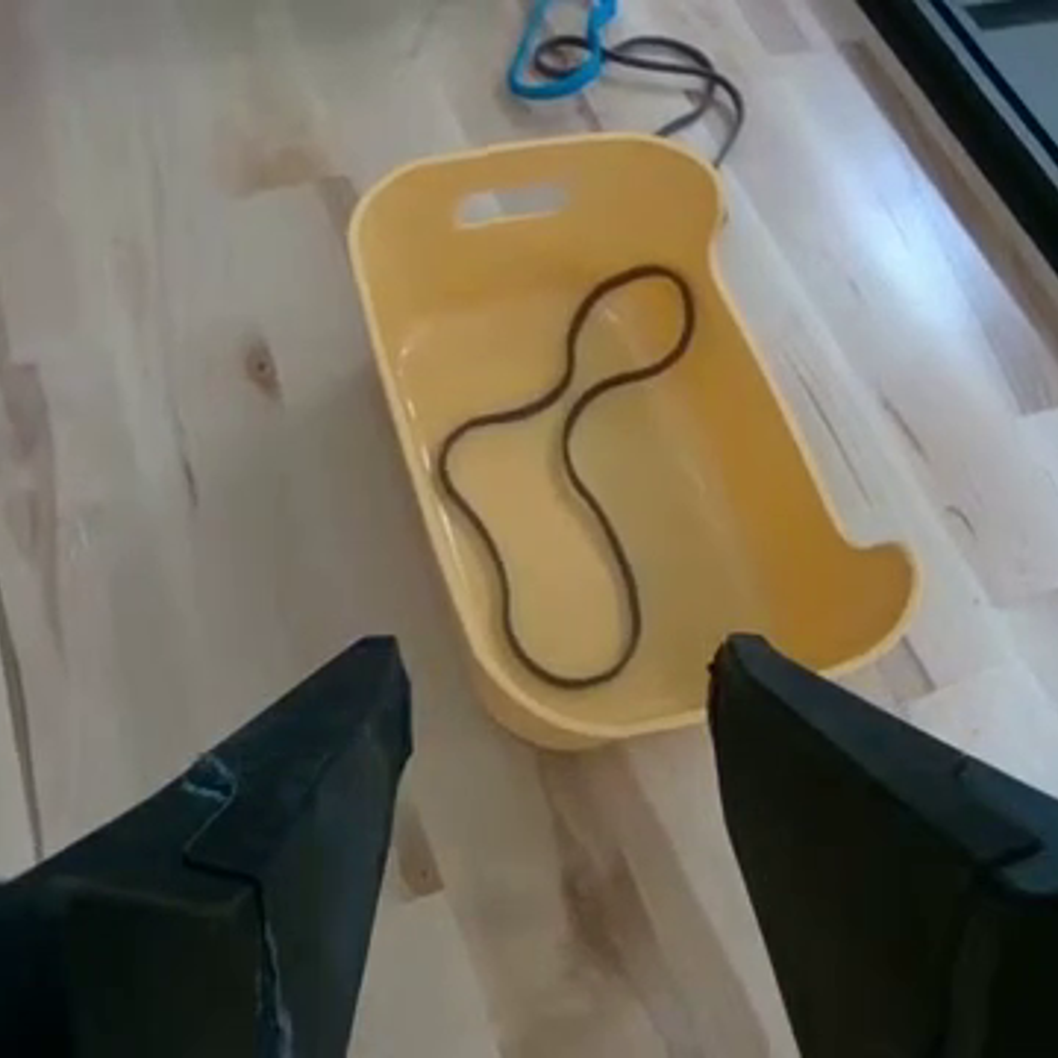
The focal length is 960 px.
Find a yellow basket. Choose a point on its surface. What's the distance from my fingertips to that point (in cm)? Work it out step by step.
Where the fingertips would meet: pixel (576, 684), depth ≈ 10.9 cm
Yellow basket: pixel (686, 442), depth ≈ 27.9 cm
Forward = object depth − fingertip depth = 27.9 − 10.9 = 17.0 cm
Right of the fingertips ≈ 4.9 cm
Down from the fingertips ≈ -4.1 cm
Distance = √(forward² + right² + down²) = √(17.0² + 4.9² + (-4.1)²) = 18.2 cm
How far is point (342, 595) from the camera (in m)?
0.26
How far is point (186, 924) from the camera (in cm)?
4.5
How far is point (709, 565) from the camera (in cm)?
26.5
